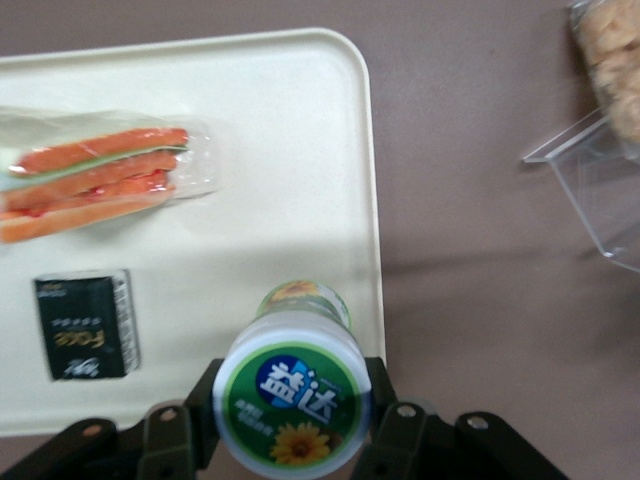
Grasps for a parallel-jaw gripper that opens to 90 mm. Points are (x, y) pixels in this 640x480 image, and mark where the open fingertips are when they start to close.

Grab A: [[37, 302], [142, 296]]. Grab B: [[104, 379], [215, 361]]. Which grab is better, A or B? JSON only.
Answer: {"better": "A", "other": "finger_hits_object"}

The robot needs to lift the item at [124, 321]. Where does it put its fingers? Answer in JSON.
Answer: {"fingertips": [[120, 262], [130, 376]]}

